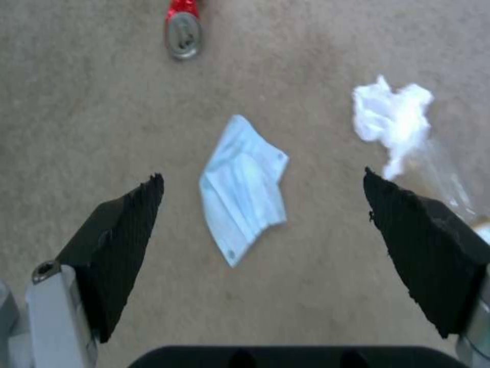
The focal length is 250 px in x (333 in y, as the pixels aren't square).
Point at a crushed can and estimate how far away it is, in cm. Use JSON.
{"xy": [182, 29], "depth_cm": 32.2}
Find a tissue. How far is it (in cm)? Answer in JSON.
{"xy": [392, 118], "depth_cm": 31.4}
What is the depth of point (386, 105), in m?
0.321
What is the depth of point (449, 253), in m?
0.077
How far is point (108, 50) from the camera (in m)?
0.349
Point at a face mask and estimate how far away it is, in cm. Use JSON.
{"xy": [244, 187], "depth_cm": 29.2}
